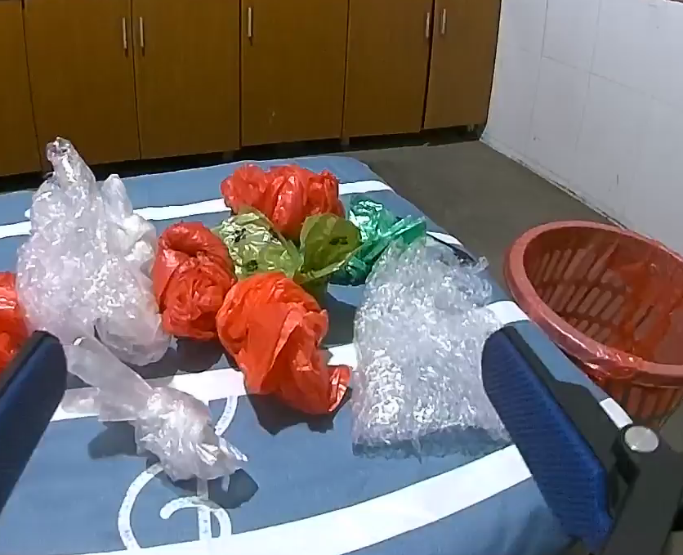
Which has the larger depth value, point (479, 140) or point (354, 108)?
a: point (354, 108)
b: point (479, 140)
b

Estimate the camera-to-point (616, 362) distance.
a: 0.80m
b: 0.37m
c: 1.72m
b

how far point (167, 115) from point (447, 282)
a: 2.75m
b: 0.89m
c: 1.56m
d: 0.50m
c

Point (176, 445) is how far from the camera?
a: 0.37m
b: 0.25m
b

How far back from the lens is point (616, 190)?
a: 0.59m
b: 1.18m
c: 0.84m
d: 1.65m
d

